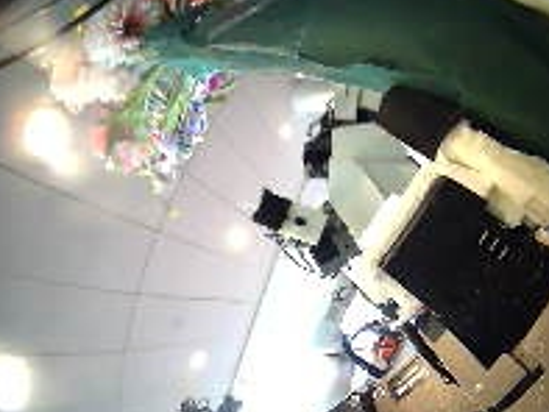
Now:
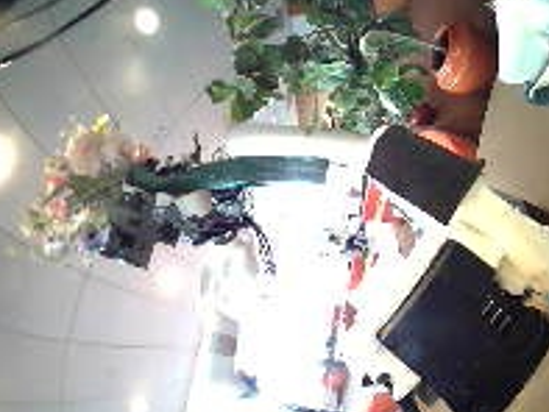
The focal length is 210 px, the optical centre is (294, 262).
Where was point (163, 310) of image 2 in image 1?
[229, 264]
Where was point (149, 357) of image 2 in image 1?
[214, 309]
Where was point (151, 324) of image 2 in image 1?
[218, 277]
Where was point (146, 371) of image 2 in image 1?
[210, 322]
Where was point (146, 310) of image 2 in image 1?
[213, 264]
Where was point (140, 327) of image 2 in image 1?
[207, 280]
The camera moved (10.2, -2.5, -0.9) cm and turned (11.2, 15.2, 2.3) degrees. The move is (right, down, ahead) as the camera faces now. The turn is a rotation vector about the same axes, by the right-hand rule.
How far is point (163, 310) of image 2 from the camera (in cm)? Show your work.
In image 1: (229, 264)
Lens distortion: too large to triangulate
Depth by eye ~ 196.1 cm
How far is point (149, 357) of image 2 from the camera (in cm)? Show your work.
In image 1: (214, 309)
Lens distortion: too large to triangulate
Depth by eye ~ 176.2 cm
